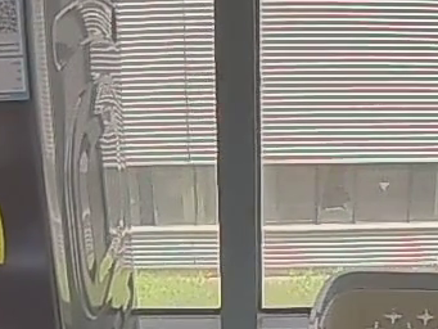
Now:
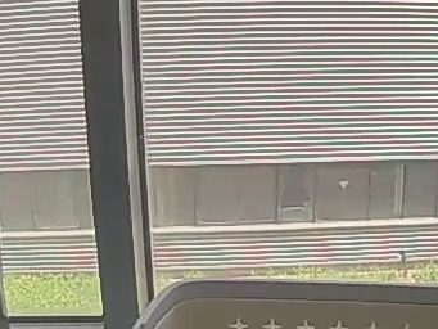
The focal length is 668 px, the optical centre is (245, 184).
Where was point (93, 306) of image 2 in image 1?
[201, 299]
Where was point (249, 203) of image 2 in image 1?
[362, 199]
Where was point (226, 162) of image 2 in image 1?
[342, 158]
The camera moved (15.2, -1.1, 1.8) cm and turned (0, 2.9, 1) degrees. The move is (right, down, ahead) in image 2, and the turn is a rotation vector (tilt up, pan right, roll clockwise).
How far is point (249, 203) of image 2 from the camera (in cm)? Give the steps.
In image 1: (362, 199)
Lens distortion: small
Corrected for the turn = (362, 199) rotated by (0, -2.9, -1) degrees = (328, 197)
Disparity in x = 328 - 249 = 79 px
Pixels from centre = 328 - 245 = 83 px
Depth = (focal length * move right - pixels from centre * move ahead) / disparity = (668 * 15.2 - 83 * 1.8) / 79 = (10153.6 - 149.4) / 79 = 10004.2 / 79 = 126.6 cm
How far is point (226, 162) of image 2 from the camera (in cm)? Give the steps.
In image 1: (342, 158)
Lens distortion: small
Corrected for the turn = (342, 158) rotated by (0, -2.9, -1) degrees = (307, 157)
Disparity in x = 307 - 226 = 81 px
Pixels from centre = 307 - 245 = 62 px
Depth = (focal length * move right - pixels from centre * move ahead) / disparity = (668 * 15.2 - 62 * 1.8) / 81 = (10153.6 - 111.6) / 81 = 10042 / 81 = 124.0 cm
